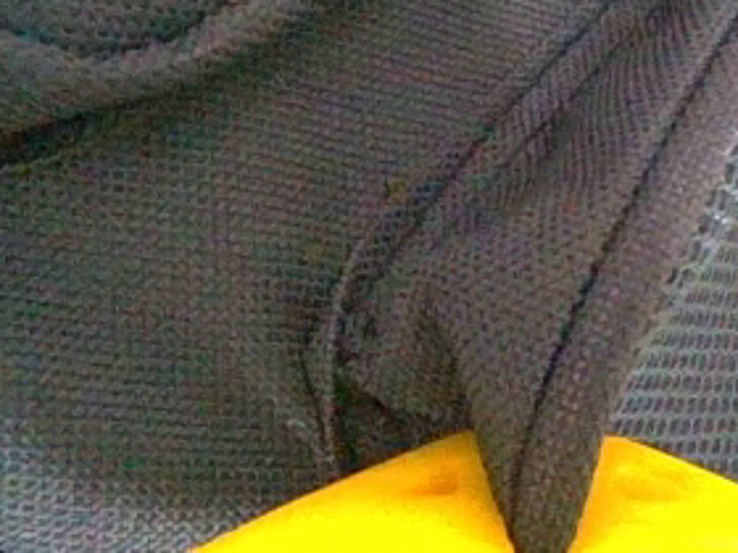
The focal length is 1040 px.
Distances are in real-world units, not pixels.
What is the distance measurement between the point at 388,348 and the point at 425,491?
23 millimetres

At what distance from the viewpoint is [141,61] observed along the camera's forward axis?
0.09 metres

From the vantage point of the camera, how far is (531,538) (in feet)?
0.24

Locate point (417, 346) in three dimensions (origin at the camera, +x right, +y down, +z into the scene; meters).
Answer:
(0.005, 0.006, 0.099)

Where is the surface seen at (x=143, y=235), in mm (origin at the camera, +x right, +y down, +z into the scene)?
(-21, -4, 101)

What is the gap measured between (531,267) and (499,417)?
0.045 feet

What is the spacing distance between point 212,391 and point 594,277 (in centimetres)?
4.1

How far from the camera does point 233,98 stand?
0.342 ft

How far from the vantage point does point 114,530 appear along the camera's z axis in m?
0.10

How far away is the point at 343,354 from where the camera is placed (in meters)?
0.11

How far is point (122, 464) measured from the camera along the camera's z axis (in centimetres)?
10.2

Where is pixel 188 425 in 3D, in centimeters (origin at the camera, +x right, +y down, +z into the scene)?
(-1.7, 1.4, 10.4)

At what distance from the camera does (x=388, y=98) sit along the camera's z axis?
0.366 feet

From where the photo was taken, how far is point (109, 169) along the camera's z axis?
0.10 m

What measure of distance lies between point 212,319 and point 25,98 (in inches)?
1.07

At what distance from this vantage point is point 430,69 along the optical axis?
0.372 feet
